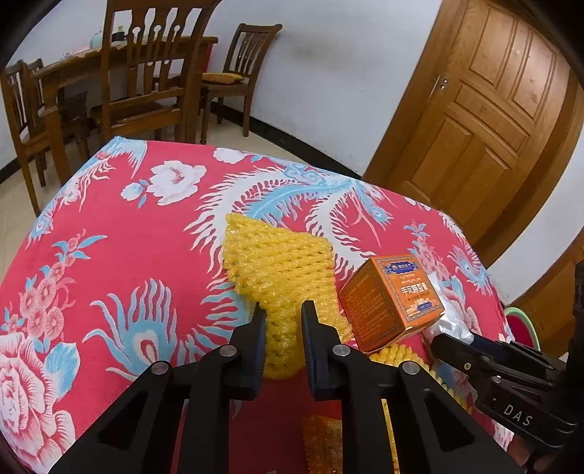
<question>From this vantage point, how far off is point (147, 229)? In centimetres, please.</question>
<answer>14.7</answer>
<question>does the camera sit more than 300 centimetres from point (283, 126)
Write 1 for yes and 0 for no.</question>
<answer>0</answer>
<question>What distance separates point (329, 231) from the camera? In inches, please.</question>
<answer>7.8</answer>
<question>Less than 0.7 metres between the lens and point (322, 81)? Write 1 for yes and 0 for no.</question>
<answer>0</answer>
